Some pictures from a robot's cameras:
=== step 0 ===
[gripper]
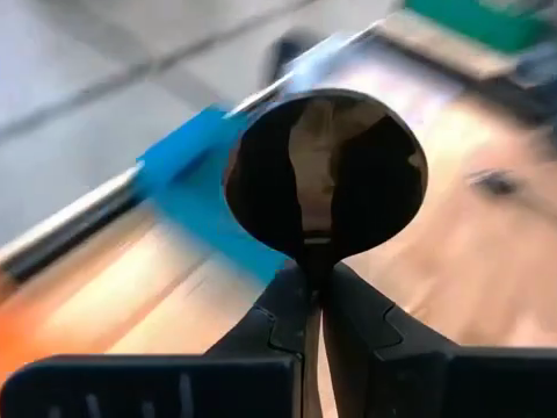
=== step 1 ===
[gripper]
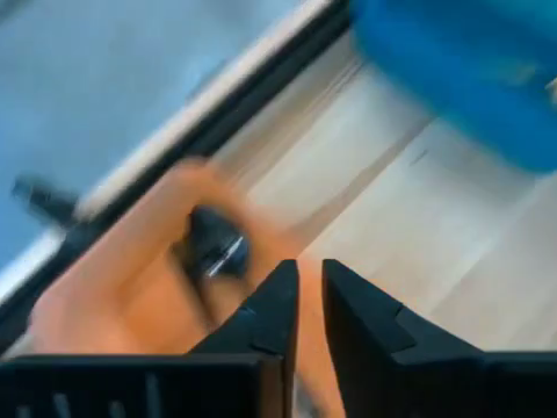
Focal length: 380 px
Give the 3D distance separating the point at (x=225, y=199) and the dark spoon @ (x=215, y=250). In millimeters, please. 36 millimetres
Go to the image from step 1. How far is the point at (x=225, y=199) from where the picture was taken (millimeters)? 263 millimetres
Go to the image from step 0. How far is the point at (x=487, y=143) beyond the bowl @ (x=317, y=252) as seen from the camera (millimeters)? 442 millimetres
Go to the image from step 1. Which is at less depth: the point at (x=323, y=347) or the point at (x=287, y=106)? the point at (x=323, y=347)
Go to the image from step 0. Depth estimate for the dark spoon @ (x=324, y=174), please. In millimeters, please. 86 millimetres
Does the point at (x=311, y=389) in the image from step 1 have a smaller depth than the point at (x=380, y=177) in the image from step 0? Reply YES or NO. NO
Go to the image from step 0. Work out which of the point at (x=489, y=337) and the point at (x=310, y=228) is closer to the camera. the point at (x=310, y=228)
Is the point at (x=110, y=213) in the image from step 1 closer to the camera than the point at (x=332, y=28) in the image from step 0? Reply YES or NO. YES
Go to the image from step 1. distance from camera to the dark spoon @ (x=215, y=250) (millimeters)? 261 millimetres
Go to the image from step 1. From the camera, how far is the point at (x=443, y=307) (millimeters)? 248 millimetres
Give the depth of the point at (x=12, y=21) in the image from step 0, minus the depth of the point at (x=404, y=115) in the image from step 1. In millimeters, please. 1838 millimetres
